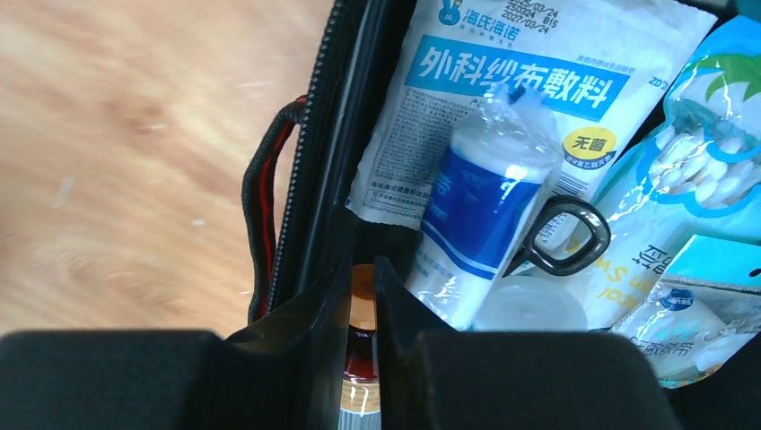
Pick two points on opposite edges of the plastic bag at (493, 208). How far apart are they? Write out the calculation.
Real span ≈ 3.6 cm
Edge pixels: (436, 186), (529, 223)
Apparent span = √((529 - 436)² + (223 - 186)²) = 100 px
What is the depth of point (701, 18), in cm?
13.7
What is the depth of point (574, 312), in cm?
18.3
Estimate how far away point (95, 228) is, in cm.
20.7
